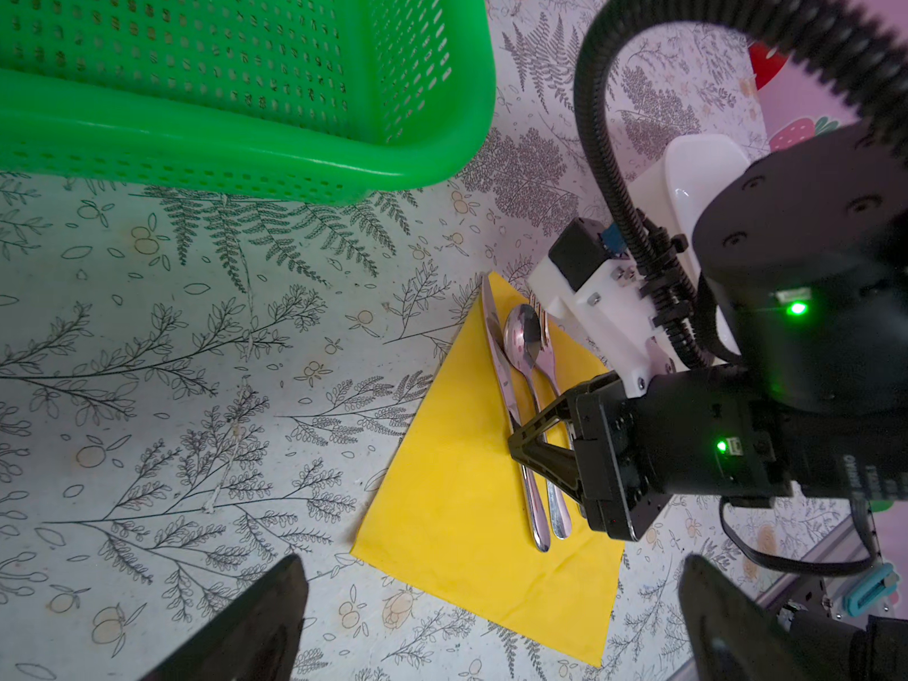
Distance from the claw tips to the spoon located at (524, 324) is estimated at 198 millimeters.
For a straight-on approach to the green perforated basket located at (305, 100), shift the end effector 112 millimeters left and 114 millimeters up.
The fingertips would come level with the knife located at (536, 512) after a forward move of 135 millimeters.
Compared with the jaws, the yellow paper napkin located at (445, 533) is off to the left.
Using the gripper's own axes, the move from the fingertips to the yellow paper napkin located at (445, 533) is 30 millimeters left, 112 millimeters down and 107 millimeters forward.
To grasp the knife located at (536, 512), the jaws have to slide right.
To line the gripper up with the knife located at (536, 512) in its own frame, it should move 31 millimeters right and 126 millimeters down.
